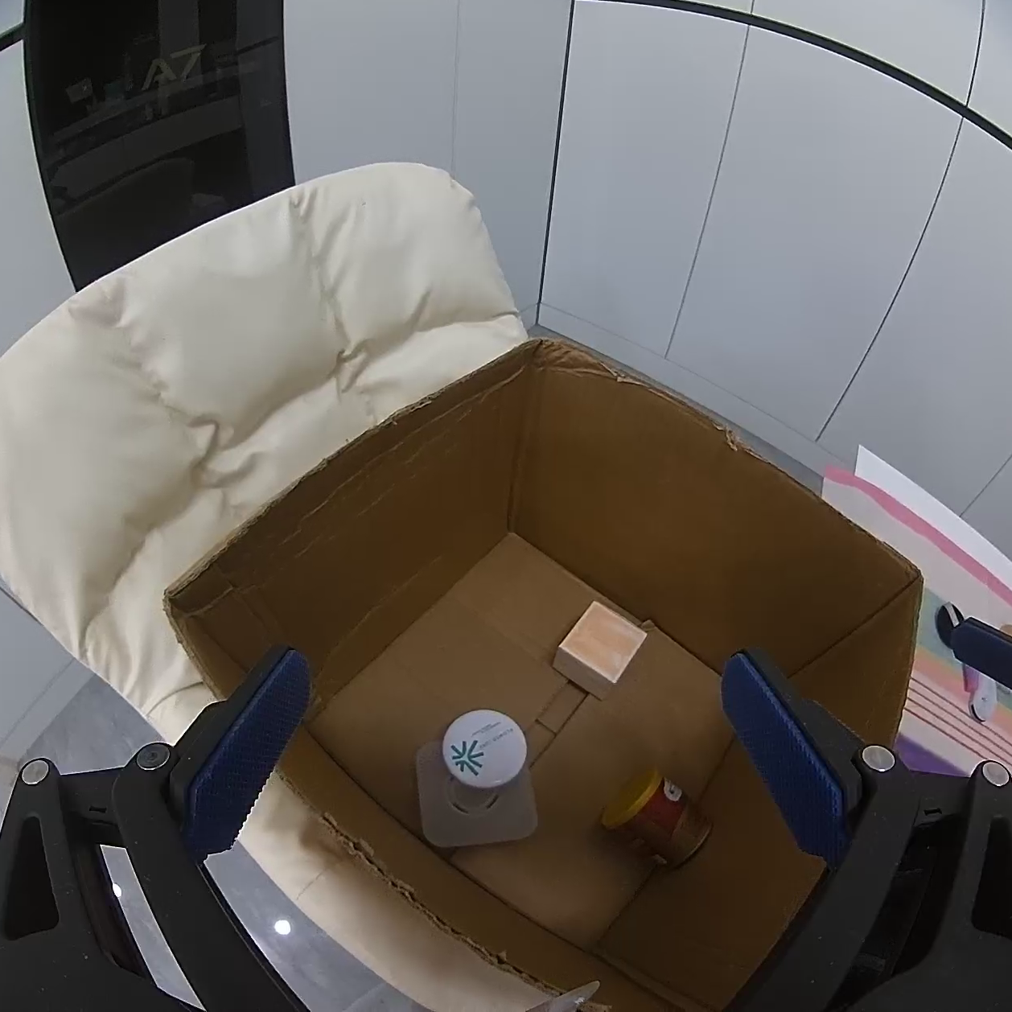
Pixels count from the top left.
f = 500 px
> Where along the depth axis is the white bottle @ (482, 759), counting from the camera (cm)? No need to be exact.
about 30 cm
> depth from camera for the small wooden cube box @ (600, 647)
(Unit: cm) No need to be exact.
about 36 cm
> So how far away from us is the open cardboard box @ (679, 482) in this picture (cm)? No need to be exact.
about 31 cm
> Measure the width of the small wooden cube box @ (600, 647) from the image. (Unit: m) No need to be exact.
about 0.05 m
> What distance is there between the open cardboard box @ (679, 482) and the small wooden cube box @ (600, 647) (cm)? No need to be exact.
about 14 cm
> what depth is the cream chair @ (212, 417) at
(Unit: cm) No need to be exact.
about 32 cm
